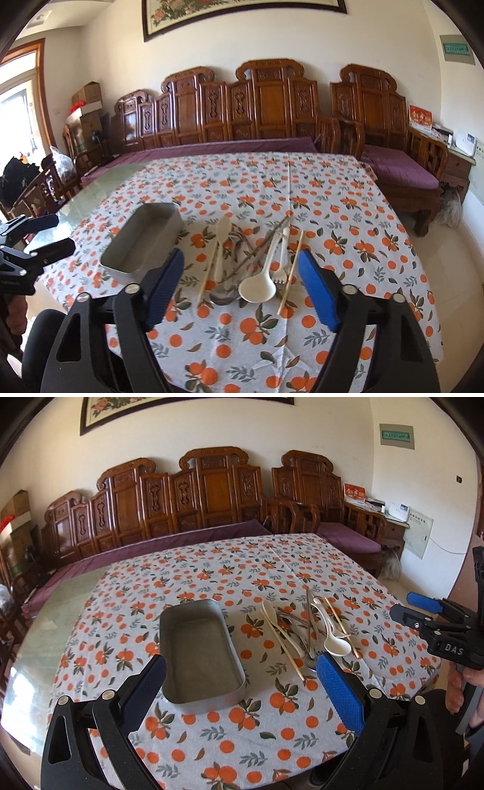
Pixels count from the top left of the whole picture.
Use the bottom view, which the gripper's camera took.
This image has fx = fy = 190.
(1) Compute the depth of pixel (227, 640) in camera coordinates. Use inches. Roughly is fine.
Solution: 14 in
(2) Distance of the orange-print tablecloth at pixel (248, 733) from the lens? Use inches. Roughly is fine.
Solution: 9 in
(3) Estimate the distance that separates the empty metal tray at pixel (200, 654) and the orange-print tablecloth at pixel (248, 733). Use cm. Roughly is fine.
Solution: 17 cm
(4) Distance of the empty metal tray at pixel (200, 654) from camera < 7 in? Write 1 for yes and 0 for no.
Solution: 0
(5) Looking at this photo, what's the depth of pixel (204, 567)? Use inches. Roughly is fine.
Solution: 23 in
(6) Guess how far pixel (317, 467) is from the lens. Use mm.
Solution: 1211 mm
